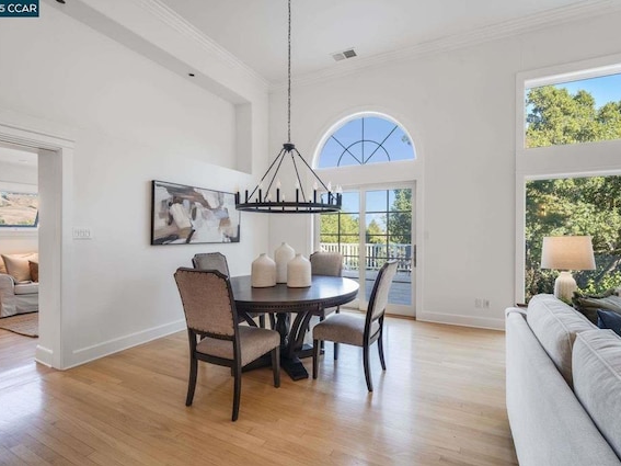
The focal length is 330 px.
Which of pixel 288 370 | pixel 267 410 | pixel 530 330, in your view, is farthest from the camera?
pixel 288 370

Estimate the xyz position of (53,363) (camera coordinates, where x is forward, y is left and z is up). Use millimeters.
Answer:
(3068, 2374, -1203)

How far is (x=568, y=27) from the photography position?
371cm

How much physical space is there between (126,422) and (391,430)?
1721mm

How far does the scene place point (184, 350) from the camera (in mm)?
3475

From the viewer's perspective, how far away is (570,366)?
123 cm

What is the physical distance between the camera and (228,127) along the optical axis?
5.27 meters

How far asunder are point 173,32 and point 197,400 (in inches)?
155

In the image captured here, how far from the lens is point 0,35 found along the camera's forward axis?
2.71 meters

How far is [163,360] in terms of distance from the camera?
3.23 m

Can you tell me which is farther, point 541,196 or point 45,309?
point 541,196

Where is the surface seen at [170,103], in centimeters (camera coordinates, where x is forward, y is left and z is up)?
(425, 180, 167)

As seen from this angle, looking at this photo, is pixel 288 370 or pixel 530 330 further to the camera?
pixel 288 370

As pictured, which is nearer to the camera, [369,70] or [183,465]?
[183,465]

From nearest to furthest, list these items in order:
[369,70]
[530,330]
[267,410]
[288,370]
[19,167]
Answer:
[530,330] → [267,410] → [288,370] → [369,70] → [19,167]

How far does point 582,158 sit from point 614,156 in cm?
28

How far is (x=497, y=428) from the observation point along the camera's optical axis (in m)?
2.04

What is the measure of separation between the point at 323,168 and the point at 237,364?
373 centimetres

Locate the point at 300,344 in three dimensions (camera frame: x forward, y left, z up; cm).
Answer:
(311, 9, -106)

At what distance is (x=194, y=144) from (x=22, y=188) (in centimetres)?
419

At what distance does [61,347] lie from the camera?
300cm

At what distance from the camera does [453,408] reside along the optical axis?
2.28 m

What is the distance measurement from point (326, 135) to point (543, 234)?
330cm
